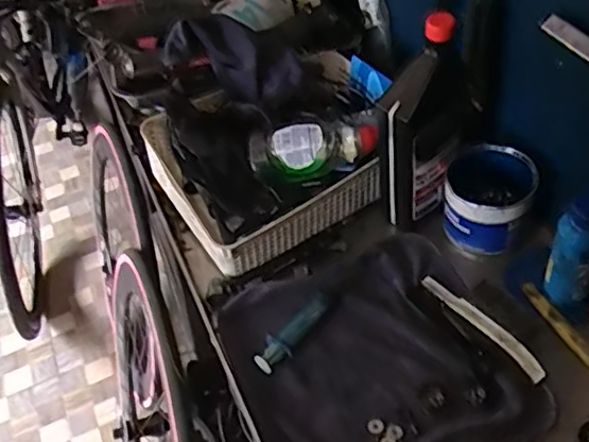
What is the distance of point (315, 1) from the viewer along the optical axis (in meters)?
1.014

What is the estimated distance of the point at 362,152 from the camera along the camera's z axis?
2.558 feet

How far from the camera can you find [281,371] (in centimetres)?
67.4

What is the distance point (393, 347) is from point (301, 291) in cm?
12.4

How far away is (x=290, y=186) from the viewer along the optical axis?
2.627ft

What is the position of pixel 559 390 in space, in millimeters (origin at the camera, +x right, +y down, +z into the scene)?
(261, 166, 633)

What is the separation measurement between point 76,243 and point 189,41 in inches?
52.19

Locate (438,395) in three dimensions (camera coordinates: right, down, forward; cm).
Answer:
(14.4, 17.3, 64.1)

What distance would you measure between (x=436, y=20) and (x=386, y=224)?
26.7 cm

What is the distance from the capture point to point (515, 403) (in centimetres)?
62.7

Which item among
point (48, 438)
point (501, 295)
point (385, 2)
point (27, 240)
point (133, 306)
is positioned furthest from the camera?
point (27, 240)

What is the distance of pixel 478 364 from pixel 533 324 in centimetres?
7.8

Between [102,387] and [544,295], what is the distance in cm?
129.3

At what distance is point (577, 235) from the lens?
0.612 meters

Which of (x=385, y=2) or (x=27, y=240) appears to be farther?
(x=27, y=240)

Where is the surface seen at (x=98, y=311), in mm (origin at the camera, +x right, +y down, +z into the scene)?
(-560, 259, 1844)

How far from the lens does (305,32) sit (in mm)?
1023

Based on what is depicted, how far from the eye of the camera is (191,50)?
88.0 cm

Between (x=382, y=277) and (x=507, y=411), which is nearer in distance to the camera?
(x=507, y=411)

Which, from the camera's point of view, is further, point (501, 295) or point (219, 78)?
point (219, 78)

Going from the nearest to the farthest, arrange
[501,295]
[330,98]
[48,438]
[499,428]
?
[499,428] < [501,295] < [330,98] < [48,438]

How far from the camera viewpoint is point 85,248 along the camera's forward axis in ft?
6.633

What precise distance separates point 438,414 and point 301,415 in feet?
0.439
